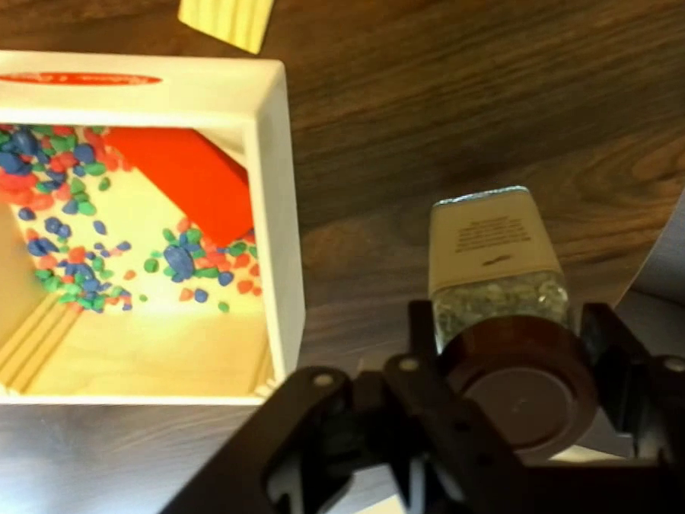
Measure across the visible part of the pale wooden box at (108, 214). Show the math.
Physical size ≈ 14.3 cm
Endpoints: (108, 403), (109, 55)
Size in the image = √((109 − 108)² + (403 − 55)²) = 348 px
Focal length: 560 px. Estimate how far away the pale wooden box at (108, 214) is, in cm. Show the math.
Depth = focal length × physical size / size in the image = 560 × 14.3 / 348 = 23.0 cm
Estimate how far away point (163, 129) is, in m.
0.204
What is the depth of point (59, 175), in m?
0.239
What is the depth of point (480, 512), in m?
0.074
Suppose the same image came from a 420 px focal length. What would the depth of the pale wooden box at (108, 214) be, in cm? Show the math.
Depth = focal length × physical size / size in the image = 420 × 14.3 / 348 = 17.3 cm
